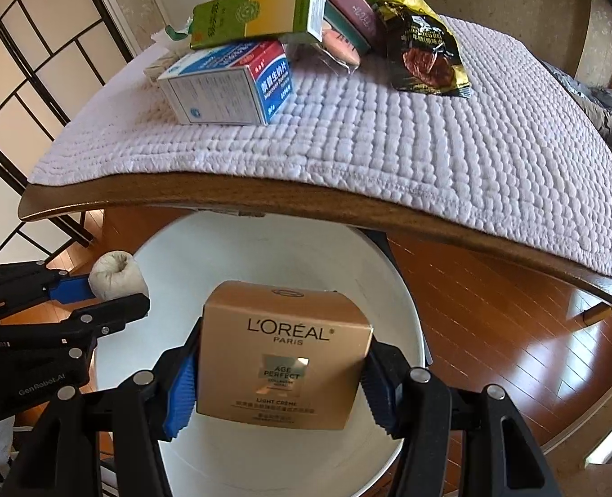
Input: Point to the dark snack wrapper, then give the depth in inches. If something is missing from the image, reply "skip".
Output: 426,53, 6 inches
